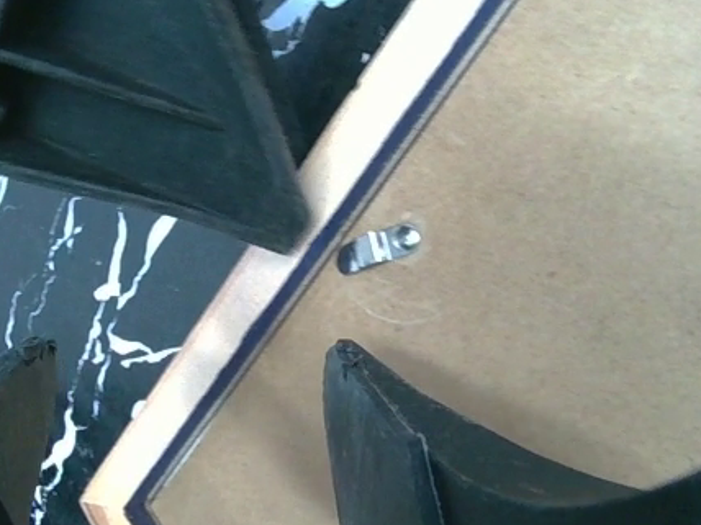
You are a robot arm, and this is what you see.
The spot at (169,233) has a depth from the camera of 8.8 in.
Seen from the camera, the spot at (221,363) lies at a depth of 7.2 in.
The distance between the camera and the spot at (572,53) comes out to 6.1 in.
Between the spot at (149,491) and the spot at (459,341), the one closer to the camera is the spot at (459,341).
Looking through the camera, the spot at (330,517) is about 6.9 in away.
